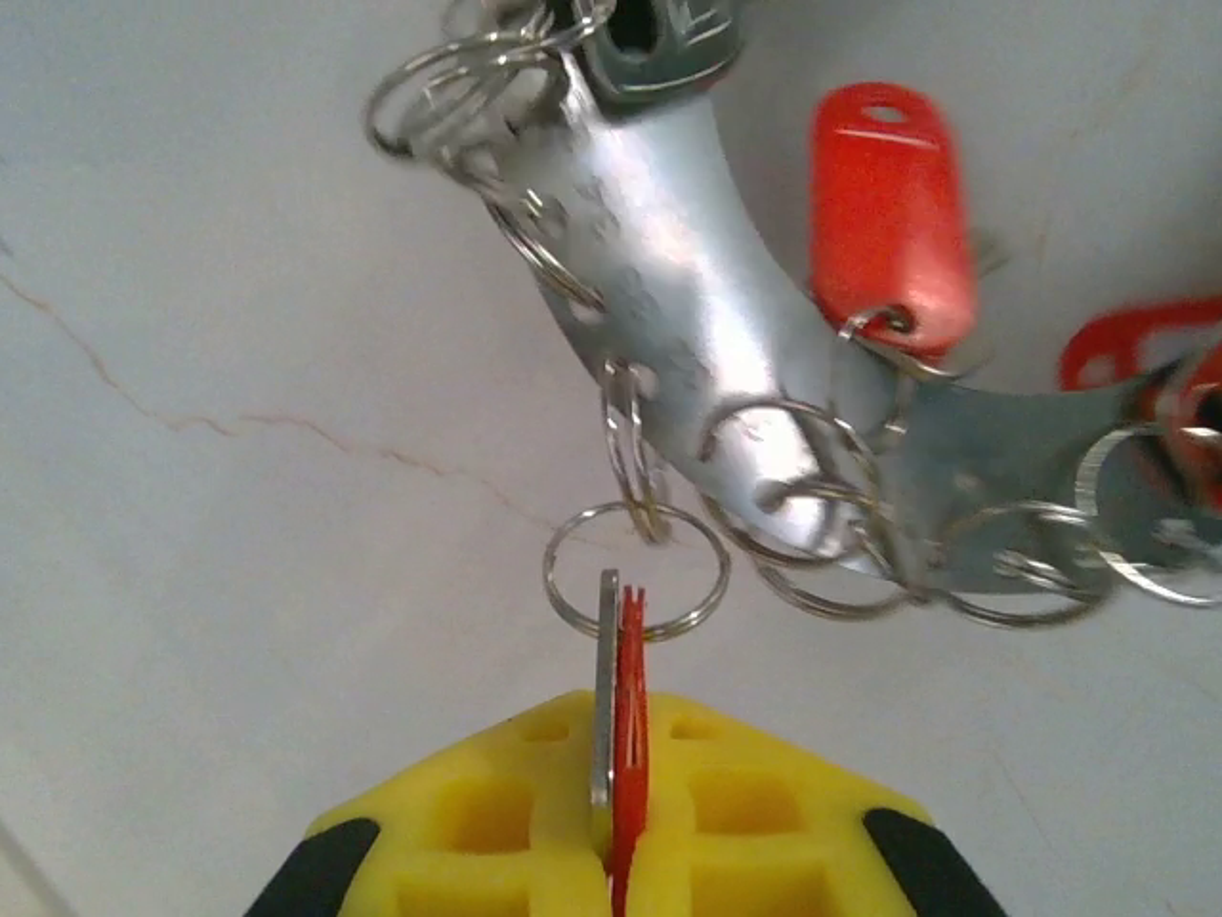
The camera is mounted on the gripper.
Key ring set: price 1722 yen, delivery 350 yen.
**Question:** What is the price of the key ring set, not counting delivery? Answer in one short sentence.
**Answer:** The key ring set is priced at 1722 yen.

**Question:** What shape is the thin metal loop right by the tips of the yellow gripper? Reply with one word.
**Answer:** Round

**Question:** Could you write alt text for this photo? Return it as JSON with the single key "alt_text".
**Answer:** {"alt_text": "A yellow gripper near a curved metal piece strung with metal rings and red tags on a pale surface."}

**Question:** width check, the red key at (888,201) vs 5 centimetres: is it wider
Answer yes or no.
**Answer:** no

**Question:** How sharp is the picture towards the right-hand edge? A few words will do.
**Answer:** Rather blurry

